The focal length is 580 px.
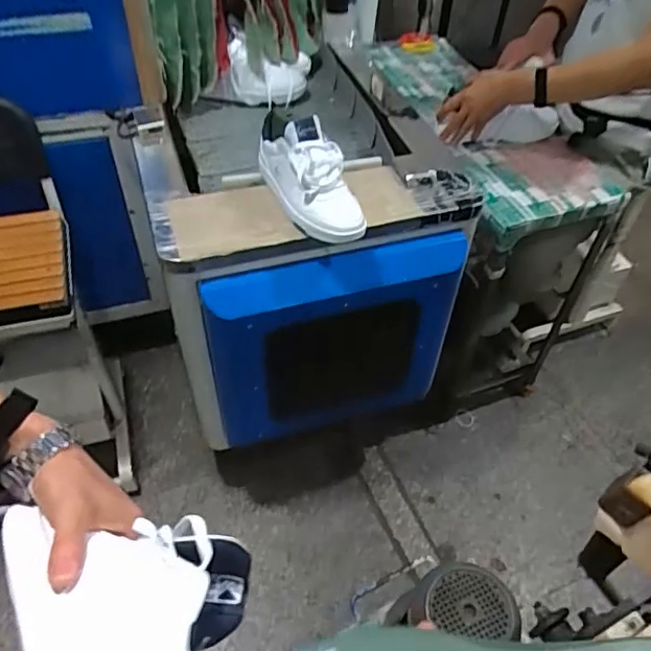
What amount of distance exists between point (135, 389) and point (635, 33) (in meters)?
1.473

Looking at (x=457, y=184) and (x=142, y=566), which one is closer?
(x=142, y=566)

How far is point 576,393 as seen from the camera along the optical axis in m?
1.781

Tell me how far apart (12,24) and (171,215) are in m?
0.472

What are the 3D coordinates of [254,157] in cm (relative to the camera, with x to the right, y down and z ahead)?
(-14.9, -35.4, 124.5)

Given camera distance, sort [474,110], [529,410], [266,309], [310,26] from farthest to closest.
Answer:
[529,410] > [310,26] > [474,110] > [266,309]

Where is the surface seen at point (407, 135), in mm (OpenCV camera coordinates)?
(173, -401, 1243)

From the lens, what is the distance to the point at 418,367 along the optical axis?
1.175 metres

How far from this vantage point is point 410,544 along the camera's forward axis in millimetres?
1405

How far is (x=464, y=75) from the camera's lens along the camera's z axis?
1527mm

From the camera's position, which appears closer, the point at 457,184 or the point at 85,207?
the point at 457,184

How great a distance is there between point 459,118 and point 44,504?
112.6 centimetres

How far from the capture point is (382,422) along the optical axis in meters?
1.581

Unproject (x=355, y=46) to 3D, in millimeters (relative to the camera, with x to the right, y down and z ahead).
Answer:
(81, -737, 1567)

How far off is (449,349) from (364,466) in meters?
0.390

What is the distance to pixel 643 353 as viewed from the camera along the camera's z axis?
5.948 feet

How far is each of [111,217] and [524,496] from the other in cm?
123.7

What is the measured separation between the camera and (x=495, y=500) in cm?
147.3

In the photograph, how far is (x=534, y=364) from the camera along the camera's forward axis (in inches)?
66.25

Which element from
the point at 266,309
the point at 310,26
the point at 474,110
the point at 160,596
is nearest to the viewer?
the point at 160,596

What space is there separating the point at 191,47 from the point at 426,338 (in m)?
0.742

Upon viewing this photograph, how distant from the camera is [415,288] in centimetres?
105.8
